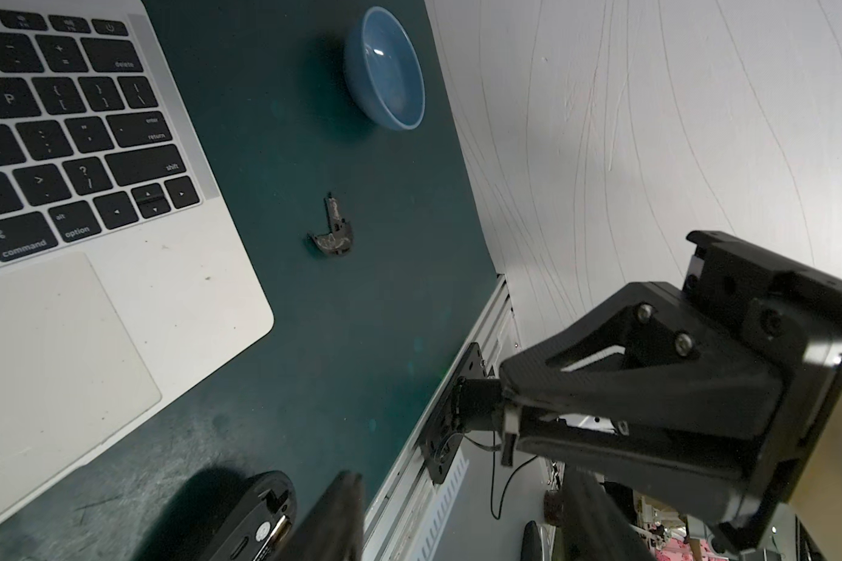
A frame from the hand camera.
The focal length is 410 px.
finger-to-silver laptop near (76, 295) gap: 22.0 cm.
